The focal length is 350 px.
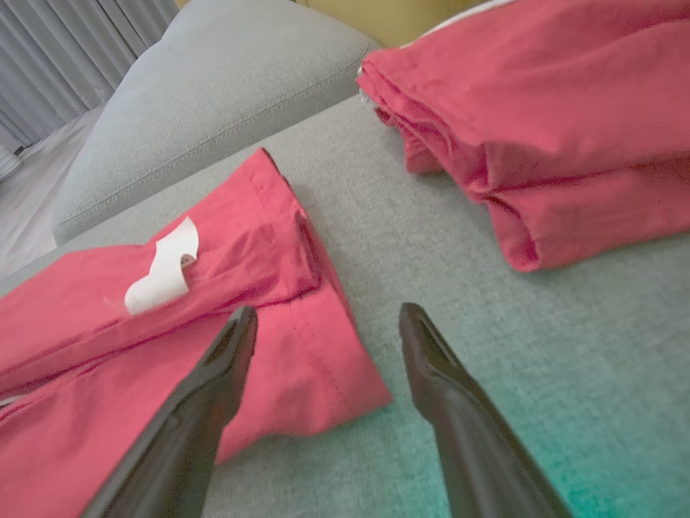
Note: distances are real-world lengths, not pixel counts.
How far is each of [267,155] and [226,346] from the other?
0.13 metres

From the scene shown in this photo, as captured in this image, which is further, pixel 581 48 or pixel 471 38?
pixel 471 38

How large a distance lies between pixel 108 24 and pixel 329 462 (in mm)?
3689

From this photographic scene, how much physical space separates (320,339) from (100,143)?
597 mm

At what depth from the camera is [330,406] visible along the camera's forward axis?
103 millimetres

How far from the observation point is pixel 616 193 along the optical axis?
0.367 ft

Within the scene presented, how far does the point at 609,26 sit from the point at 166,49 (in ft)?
3.23

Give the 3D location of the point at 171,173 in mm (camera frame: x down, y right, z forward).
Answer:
(-111, -224, 452)

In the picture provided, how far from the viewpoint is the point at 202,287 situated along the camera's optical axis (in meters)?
0.13

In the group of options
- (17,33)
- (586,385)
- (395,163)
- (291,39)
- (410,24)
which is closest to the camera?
(586,385)

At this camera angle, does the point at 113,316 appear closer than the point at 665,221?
No

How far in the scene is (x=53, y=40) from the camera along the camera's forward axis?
104.50 inches

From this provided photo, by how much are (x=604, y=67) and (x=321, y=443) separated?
0.17 m

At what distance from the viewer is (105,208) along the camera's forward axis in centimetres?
45.2

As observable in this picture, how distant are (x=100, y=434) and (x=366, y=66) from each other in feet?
0.65

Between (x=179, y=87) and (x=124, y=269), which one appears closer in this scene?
(x=124, y=269)

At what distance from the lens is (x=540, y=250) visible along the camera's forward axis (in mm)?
109

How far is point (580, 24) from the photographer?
154mm

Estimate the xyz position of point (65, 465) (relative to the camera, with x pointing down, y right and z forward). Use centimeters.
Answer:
(7.3, -9.9, 11.1)

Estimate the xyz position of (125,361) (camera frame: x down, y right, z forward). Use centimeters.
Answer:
(4.1, -8.9, 13.5)

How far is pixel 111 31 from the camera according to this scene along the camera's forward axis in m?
2.73

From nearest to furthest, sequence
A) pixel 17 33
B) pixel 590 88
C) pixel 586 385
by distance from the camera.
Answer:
pixel 586 385 → pixel 590 88 → pixel 17 33

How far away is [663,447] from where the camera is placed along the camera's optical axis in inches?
3.15
